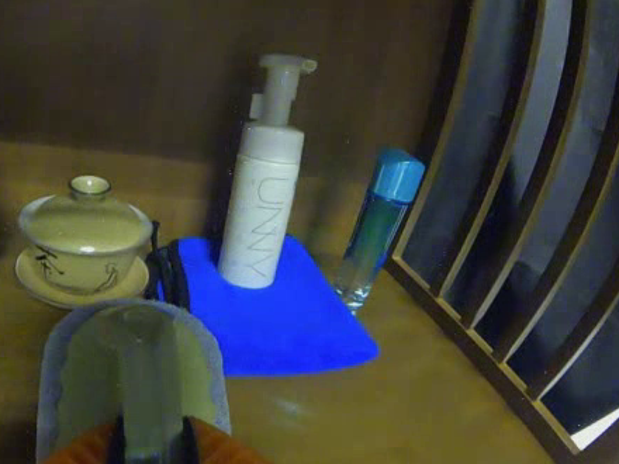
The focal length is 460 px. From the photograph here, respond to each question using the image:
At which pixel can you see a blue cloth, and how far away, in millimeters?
[287,324], 285 millimeters

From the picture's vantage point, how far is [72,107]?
0.941 feet

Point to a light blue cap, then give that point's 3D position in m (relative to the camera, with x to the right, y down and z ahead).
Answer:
(397, 177), at (0.062, -0.041, 0.311)

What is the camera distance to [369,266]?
1.138 feet

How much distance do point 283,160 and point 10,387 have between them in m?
0.219

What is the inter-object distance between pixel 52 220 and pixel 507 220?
31.7 cm

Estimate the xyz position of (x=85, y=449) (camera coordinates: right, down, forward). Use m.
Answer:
(-0.057, 0.071, 0.103)

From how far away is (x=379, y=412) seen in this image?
25.9 cm

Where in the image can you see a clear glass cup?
(134, 380)

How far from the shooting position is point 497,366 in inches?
12.42

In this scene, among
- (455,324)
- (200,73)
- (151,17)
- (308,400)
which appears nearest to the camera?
(308,400)

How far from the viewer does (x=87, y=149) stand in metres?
0.307

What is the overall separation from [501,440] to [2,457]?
292 mm

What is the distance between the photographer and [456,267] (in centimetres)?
37.8

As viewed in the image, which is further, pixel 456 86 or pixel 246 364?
pixel 456 86

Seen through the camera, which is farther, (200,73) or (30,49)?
(200,73)

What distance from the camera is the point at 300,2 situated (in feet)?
1.043

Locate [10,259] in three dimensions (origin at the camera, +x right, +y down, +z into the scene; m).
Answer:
(-0.206, 0.023, 0.272)

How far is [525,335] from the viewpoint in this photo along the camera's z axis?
304mm

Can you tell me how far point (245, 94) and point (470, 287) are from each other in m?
0.250

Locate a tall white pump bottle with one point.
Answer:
[263, 190]
